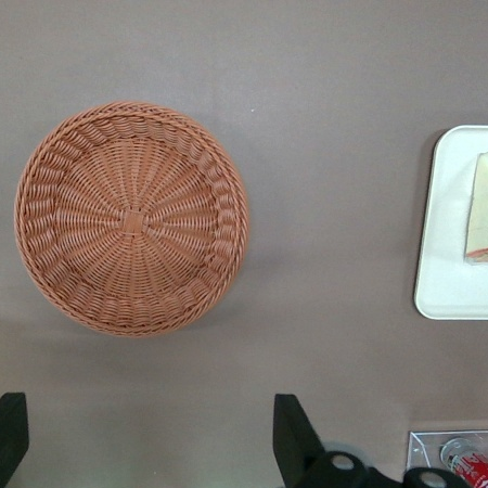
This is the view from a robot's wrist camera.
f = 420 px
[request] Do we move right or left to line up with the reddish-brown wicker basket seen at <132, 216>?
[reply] left
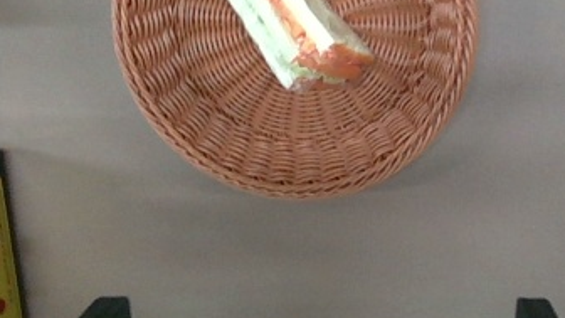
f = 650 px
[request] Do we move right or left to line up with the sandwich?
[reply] left
